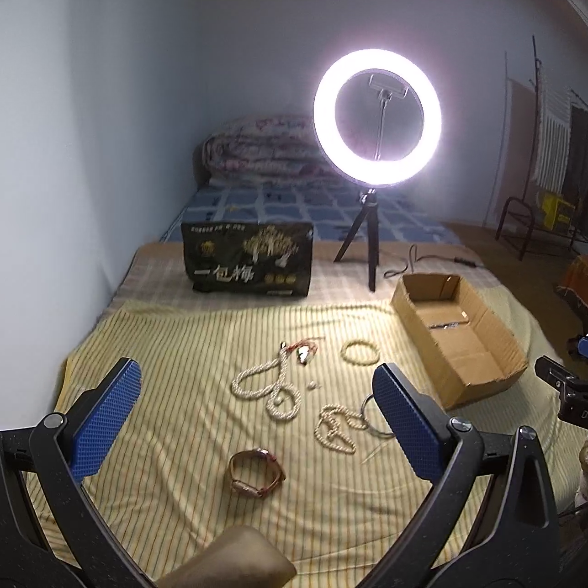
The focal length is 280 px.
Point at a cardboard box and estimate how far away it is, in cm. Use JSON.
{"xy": [472, 357], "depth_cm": 36.3}
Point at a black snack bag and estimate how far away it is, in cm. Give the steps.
Pixel: (267, 259)
Endpoints: (184, 257), (311, 259)
Apparent size = √((311 − 184)² + (259 − 257)²) = 127 px
Actual size ≈ 23.7 cm
Depth = focal length × actual size / apparent size = 280 × 23.7 / 127 = 52.3 cm
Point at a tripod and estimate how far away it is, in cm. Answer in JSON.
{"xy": [368, 211], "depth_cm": 52.7}
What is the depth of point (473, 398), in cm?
28.7
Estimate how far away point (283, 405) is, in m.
0.347
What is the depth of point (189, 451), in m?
0.289
